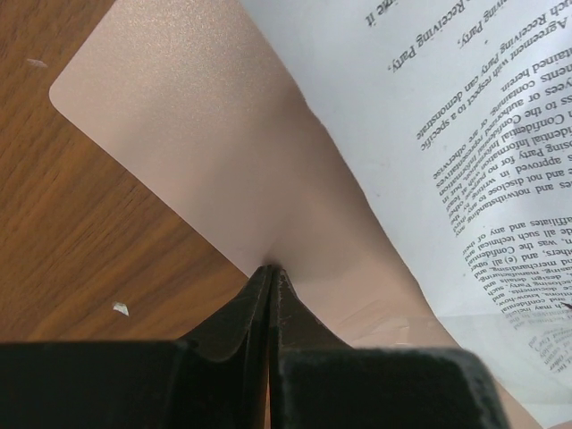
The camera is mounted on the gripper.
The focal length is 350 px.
In the comparison between the surface at (187, 239) and the surface at (399, 122), the closer to the camera is the surface at (399, 122).
From where the picture was taken, the surface at (259, 21) is about 0.10 meters away.
Out of the surface at (40, 296) and the surface at (334, 94), closest to the camera is the surface at (334, 94).
The z-distance from the camera to the surface at (223, 271) is 0.15 meters.
Measured from the camera, the surface at (231, 124) is 0.12 meters away.
